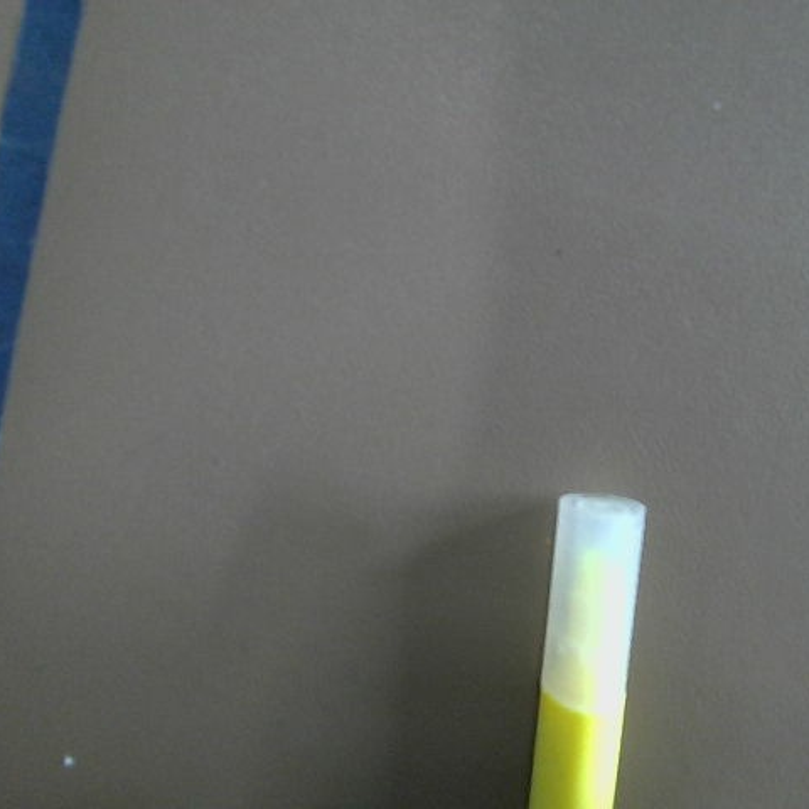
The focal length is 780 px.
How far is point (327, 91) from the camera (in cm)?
13.7
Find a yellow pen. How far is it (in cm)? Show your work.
Position in the image: (600, 526)
Opposite edges: (545, 649), (627, 657)
Size in the image = sqrt((627 - 545)^2 + (657 - 649)^2) = 82 px
True size ≈ 1.5 cm
Depth = focal length * true size / size in the image = 780 * 1.5 / 82 = 14.3 cm
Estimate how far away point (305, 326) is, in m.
0.14
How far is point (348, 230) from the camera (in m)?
0.14
